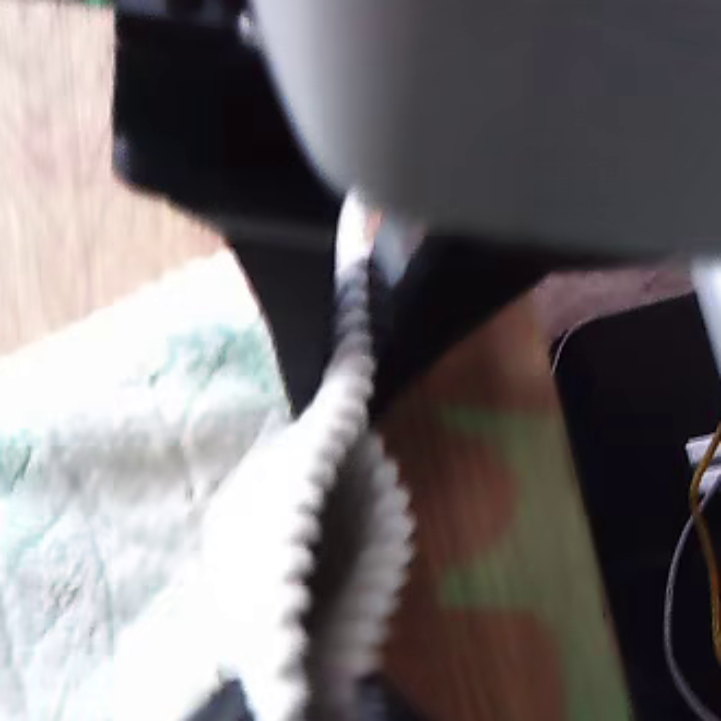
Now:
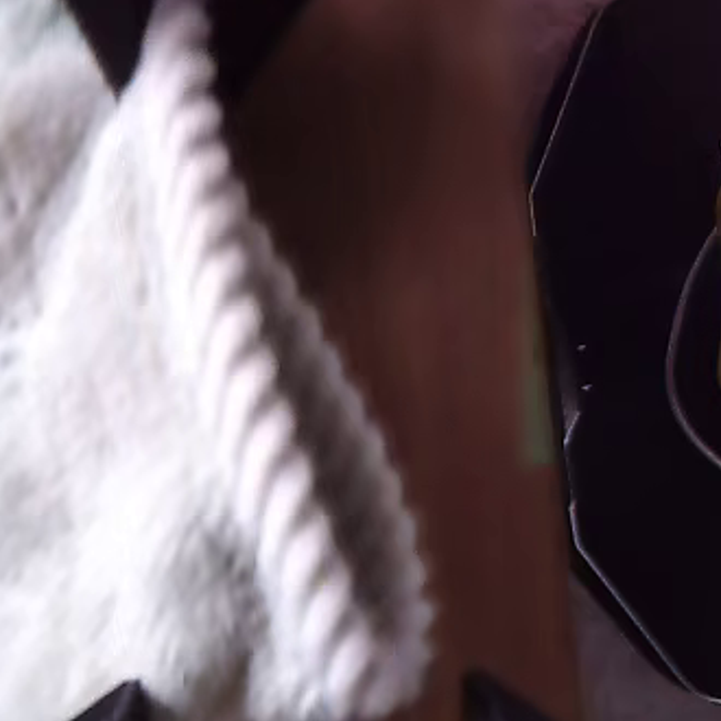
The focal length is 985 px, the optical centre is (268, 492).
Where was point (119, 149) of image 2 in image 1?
[278, 454]
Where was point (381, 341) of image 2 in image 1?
[481, 593]
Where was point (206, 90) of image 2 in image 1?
[368, 413]
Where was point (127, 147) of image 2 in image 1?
[293, 452]
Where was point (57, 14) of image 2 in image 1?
[223, 361]
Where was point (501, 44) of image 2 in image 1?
[554, 378]
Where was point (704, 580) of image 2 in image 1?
out of view
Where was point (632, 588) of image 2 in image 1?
out of view
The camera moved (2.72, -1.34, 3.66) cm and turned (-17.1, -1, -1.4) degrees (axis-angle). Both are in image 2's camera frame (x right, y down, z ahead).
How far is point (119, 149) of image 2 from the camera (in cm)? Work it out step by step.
In image 1: (278, 454)
Lens distortion: small
With the camera's turn undone = (278, 454) rotated by (17.1, 1, 1.4) degrees = (301, 147)
Disparity in x = 301 - 119 = 182 px
Pixels from centre = 301 - 268 = 33 px
Depth = (focal length * move right - pixels from centre * move ahead) / disparity = (985 * 2.72 - 33 * 3.66) / 182 = (2679.2 - 120.78) / 182 = 2558.42 / 182 = 14.1 cm
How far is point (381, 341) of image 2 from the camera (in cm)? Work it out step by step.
In image 1: (481, 593)
Lens distortion: small
With the camera's turn undone = (481, 593) rotated by (17.1, 1, 1.4) degrees = (503, 302)
Disparity in x = 503 - 381 = 122 px
Pixels from centre = 503 - 268 = 235 px
Depth = (focal length * move right - pixels from centre * move ahead) / disparity = (985 * 2.72 - 235 * 3.66) / 122 = (2679.2 - 860.1) / 122 = 1819.1 / 122 = 14.9 cm
